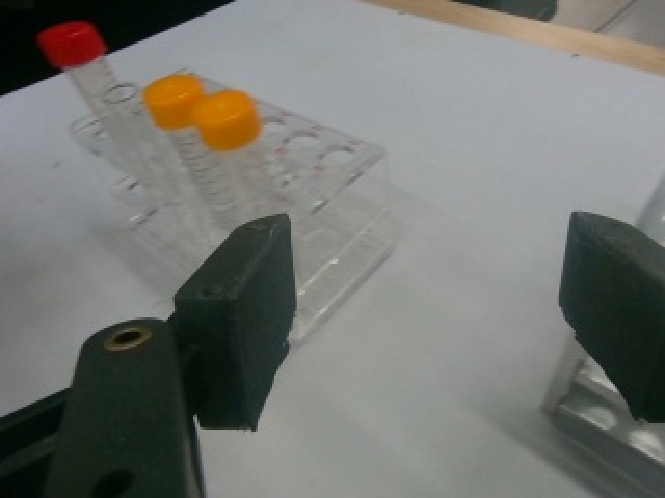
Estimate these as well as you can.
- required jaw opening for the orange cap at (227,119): 1.9 centimeters
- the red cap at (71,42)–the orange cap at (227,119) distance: 9.6 centimeters
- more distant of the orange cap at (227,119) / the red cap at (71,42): the red cap
